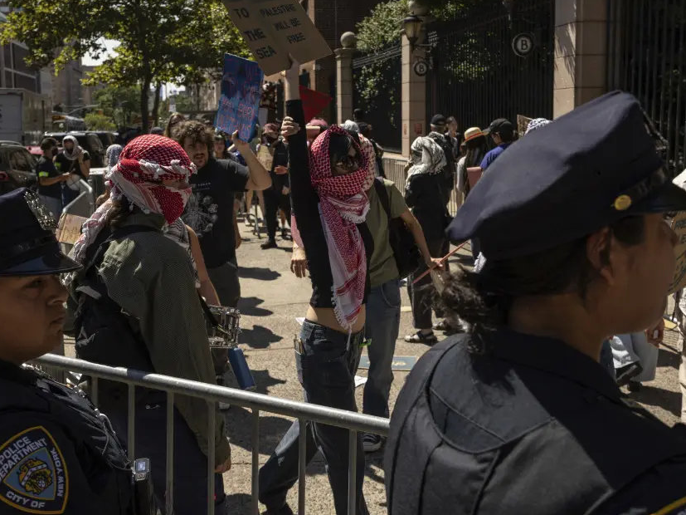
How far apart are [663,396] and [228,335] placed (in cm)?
335

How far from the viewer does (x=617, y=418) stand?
1.15 meters

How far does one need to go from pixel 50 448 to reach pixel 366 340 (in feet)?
9.71

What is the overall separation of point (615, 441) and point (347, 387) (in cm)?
274

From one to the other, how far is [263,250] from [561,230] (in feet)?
37.2

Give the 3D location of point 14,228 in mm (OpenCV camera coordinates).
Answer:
(-761, -68, 1880)

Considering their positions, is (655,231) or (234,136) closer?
(655,231)

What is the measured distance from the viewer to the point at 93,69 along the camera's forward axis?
31091 mm

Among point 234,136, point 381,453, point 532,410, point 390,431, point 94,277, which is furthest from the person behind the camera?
point 234,136

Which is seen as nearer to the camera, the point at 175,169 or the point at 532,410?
the point at 532,410

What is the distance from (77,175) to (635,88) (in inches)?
308

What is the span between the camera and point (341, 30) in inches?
1260

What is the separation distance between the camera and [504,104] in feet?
45.9

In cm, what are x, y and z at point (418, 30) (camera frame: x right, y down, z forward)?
(151, -455, 1641)

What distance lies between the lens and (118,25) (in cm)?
2796

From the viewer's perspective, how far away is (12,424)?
5.21 feet

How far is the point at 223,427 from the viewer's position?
3.13 metres

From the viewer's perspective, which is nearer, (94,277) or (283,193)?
(94,277)

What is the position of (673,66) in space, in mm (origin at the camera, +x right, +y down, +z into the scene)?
(3863, -2242, 9688)

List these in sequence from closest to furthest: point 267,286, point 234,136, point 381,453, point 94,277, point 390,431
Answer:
point 390,431
point 94,277
point 381,453
point 234,136
point 267,286

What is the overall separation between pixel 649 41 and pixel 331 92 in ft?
67.1

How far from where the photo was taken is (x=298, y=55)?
4.73 metres

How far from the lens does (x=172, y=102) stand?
61315 millimetres
